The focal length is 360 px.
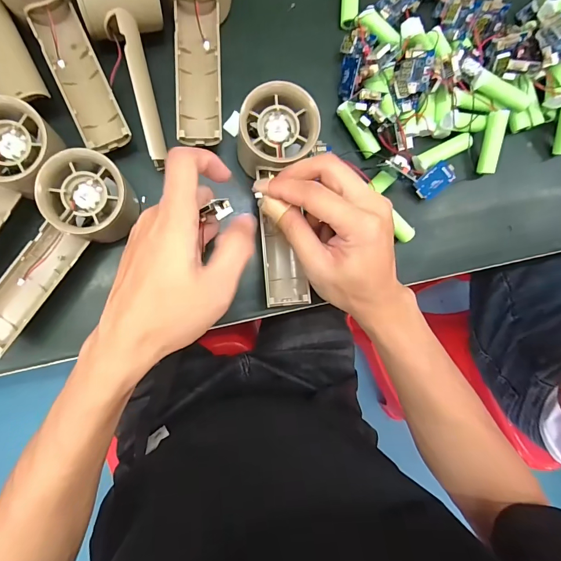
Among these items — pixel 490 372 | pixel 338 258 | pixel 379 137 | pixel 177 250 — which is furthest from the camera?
pixel 490 372

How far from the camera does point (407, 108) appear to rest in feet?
1.017

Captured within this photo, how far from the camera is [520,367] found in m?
0.569

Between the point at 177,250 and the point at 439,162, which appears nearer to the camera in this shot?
the point at 177,250

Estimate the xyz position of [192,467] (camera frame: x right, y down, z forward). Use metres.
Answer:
(-0.085, 0.179, 0.334)

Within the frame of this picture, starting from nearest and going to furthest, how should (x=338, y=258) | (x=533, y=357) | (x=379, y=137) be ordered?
(x=338, y=258), (x=379, y=137), (x=533, y=357)

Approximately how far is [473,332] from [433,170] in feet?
1.396

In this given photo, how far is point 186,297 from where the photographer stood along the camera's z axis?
19.1 cm

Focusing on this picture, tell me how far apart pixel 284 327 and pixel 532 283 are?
369 millimetres

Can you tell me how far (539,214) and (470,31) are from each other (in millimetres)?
169

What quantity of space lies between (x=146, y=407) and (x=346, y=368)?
0.893ft

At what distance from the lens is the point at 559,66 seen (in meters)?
0.331

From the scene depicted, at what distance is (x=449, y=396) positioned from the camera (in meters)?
0.304

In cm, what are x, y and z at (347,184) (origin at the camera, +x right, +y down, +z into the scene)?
(4.3, -6.3, 23.9)

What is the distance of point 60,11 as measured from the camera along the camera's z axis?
250 mm

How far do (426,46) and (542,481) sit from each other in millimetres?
1399

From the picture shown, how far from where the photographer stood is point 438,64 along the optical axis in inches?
12.11

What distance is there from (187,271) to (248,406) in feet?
0.919

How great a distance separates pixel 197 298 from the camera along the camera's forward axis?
192mm

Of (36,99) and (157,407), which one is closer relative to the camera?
(36,99)

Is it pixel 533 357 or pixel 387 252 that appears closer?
pixel 387 252

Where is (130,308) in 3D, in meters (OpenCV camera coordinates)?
(-0.086, 0.016, 0.197)

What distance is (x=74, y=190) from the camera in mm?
237
